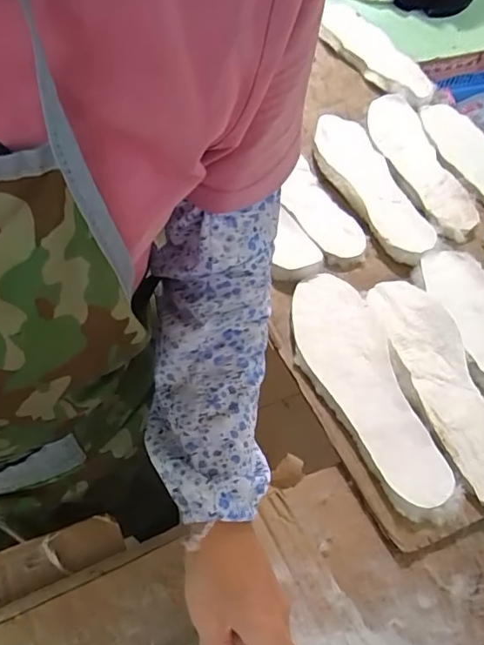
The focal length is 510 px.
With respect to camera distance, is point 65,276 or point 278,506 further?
point 278,506

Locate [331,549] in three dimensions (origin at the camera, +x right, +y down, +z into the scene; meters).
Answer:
(0.079, 0.201, 0.436)

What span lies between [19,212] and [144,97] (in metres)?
0.063

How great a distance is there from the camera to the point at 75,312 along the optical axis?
22.7 cm

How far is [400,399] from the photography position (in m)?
0.506

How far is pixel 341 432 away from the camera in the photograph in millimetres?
492

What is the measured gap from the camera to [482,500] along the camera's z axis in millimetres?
456

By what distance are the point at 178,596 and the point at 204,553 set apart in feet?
0.276

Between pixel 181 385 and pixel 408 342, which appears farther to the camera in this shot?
pixel 408 342

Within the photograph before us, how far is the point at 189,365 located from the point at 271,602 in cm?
16.4

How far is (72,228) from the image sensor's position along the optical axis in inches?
7.90

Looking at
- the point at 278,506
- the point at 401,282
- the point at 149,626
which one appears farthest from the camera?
the point at 401,282

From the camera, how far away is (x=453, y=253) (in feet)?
2.096

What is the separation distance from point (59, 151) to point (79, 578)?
320 millimetres

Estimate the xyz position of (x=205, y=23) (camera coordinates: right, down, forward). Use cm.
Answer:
(-1.4, -11.0, 19.6)

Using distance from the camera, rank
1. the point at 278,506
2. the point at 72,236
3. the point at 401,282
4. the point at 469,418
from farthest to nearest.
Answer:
the point at 401,282 → the point at 469,418 → the point at 278,506 → the point at 72,236

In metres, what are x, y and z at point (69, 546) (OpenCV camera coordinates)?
(-0.144, 0.187, 0.403)

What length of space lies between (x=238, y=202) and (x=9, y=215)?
152 millimetres

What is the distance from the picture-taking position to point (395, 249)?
637mm

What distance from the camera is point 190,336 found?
35.1cm

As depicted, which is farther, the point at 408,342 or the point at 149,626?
the point at 408,342

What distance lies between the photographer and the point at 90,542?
40.9 centimetres

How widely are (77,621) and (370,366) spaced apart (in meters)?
0.353
